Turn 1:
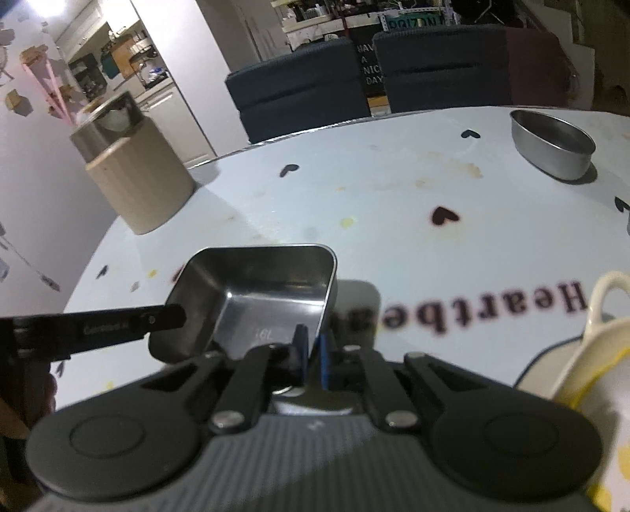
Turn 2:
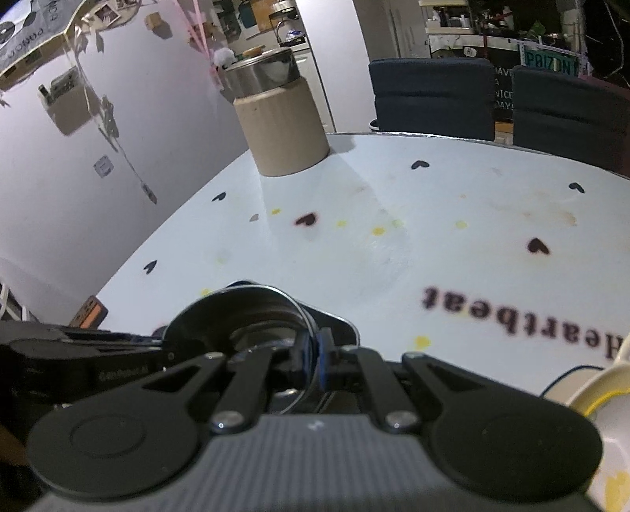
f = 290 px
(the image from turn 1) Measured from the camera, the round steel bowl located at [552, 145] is 8.3 inches away.
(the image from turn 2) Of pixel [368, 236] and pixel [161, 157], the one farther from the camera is pixel [161, 157].
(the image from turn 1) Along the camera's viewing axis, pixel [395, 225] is 10.7 inches out.
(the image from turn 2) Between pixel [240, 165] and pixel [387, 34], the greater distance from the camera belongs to pixel [387, 34].
